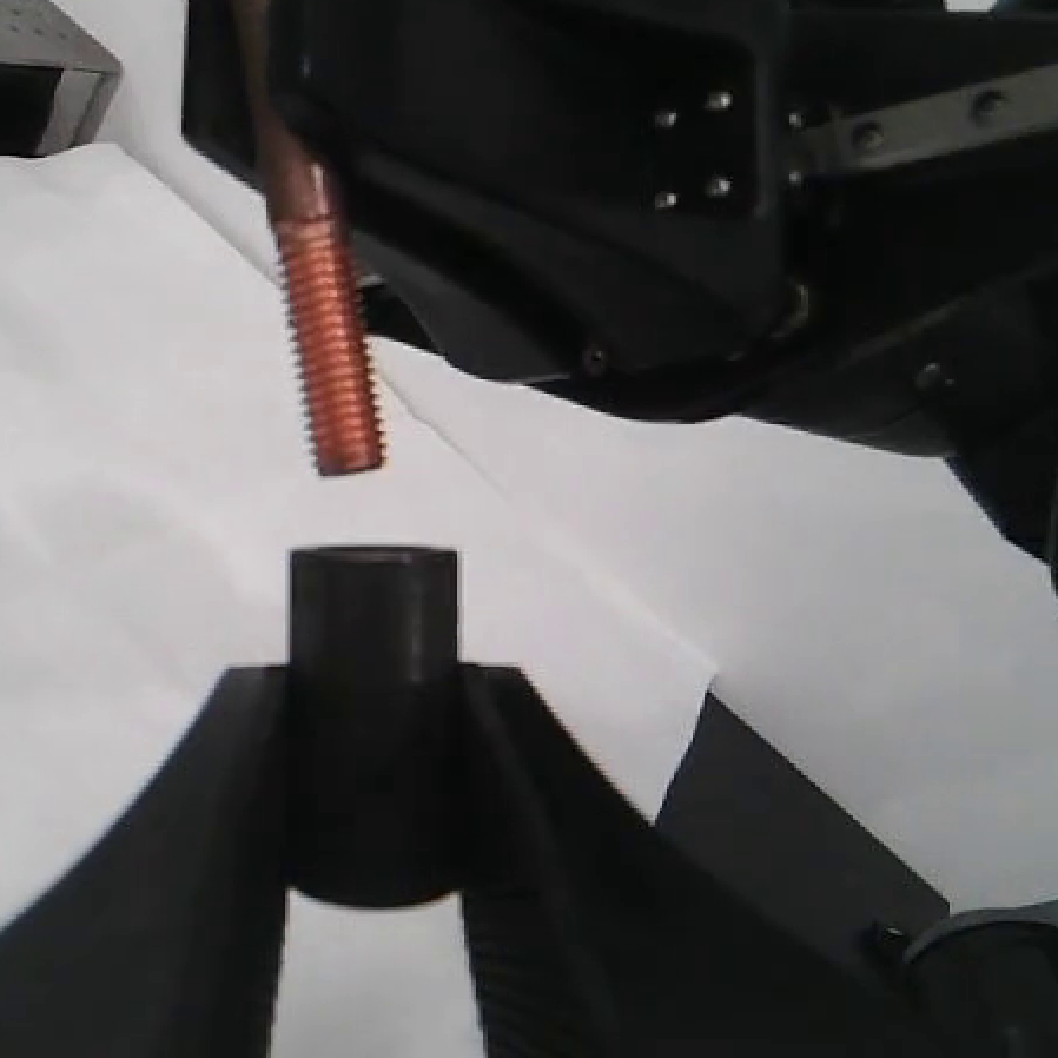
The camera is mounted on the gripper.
Distance of the copper bolt at (314, 316) from the lens? Round it. -> 12 cm
i need the depth for the black sleeve at (373, 635)
Round it. -> 11 cm
Estimate the physical length of the black sleeve at (373, 635) from the picture. Round it. -> 3 cm
